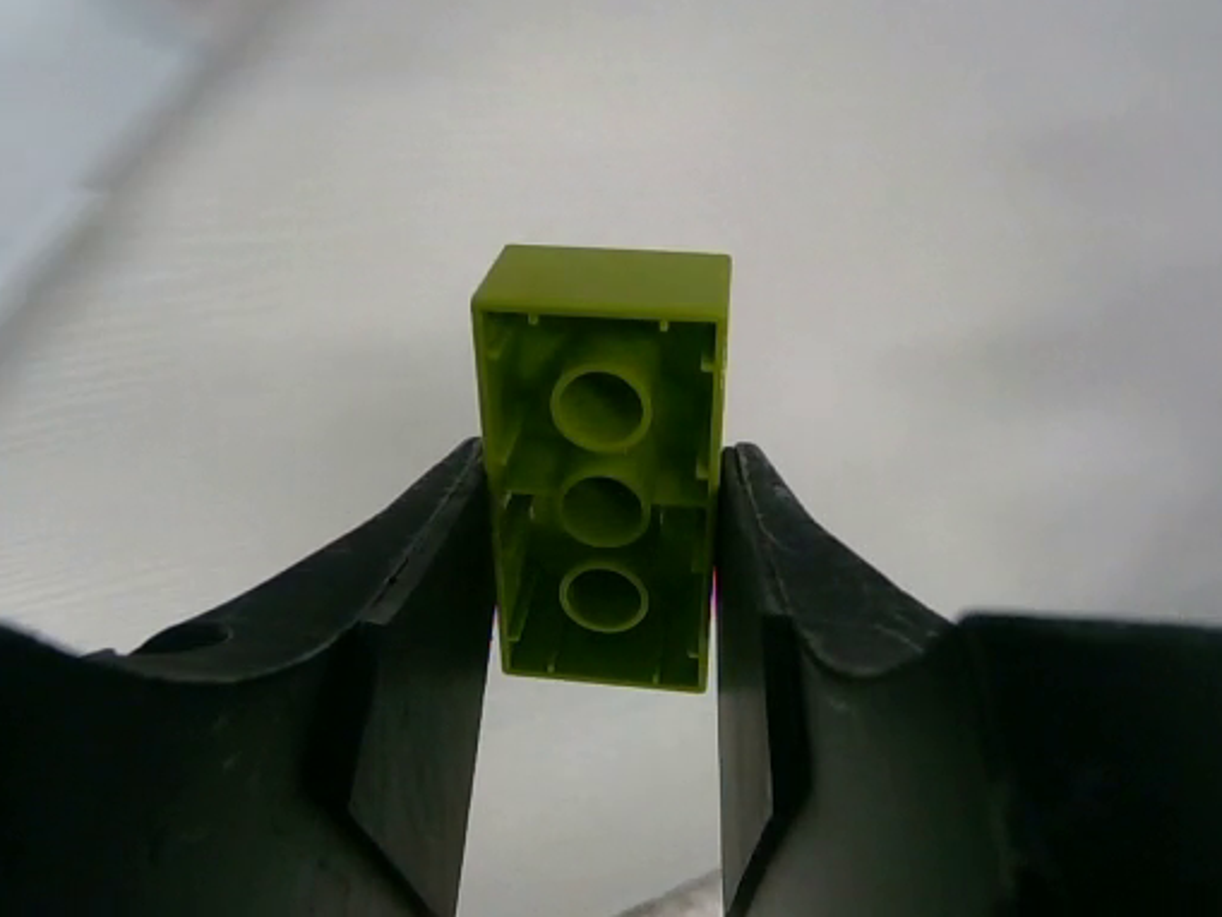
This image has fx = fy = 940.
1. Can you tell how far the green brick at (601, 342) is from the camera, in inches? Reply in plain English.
Seen from the camera, the green brick at (601, 342) lies at a depth of 4.8 inches.
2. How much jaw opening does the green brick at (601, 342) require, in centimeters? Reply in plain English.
A gripper closing on the green brick at (601, 342) needs an opening of about 3.1 centimeters.
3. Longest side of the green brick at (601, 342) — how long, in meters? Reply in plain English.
Based on the photo, the length of the green brick at (601, 342) is estimated at 0.065 meters.
